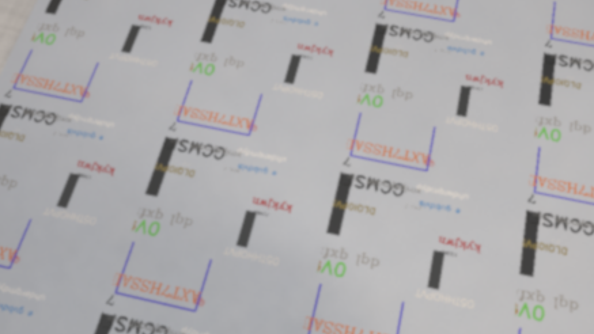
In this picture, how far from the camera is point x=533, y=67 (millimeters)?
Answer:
188 millimeters, roughly.
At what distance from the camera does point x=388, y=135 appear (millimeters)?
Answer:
I'd say 181 millimeters.
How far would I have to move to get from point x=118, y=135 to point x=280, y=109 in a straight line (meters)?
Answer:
It's about 0.048 meters.
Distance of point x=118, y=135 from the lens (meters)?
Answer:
0.187 meters, roughly.
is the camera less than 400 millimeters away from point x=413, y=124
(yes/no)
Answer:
Yes.
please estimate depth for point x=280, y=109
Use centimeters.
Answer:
Depth: 18.7 centimeters.
